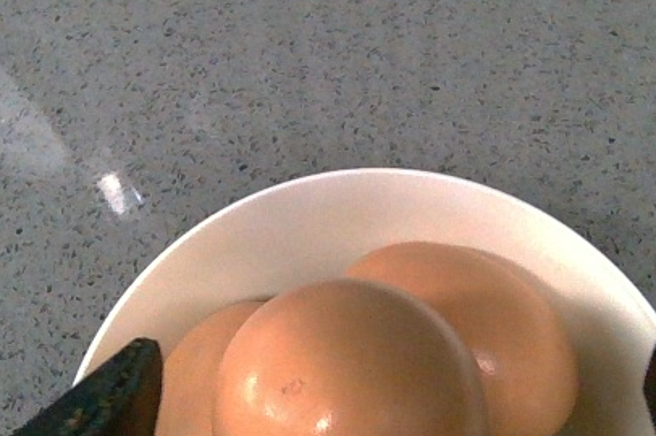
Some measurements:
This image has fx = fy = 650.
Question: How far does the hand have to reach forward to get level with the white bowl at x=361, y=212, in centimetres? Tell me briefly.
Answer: The approach-axis offset between the TCP and the white bowl at x=361, y=212 is 5.4 cm.

